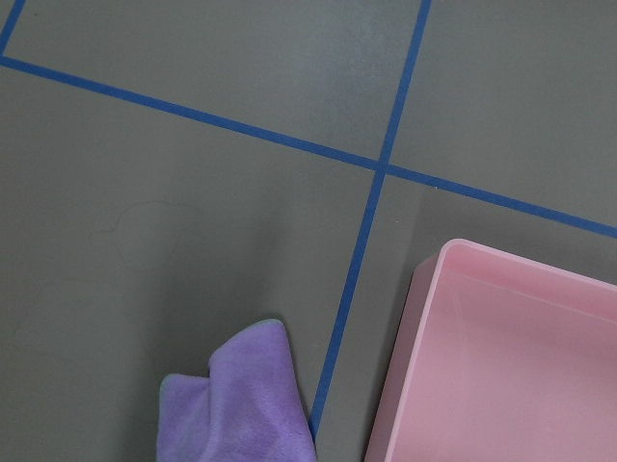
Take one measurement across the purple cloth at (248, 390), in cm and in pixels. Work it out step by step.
Actual span ≈ 11.7 cm
Edge pixels: (161, 390), (297, 390)
Span in pixels = 297 - 161 = 136 px
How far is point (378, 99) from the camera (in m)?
0.448
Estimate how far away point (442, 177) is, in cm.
43.8
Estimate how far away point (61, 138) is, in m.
0.432
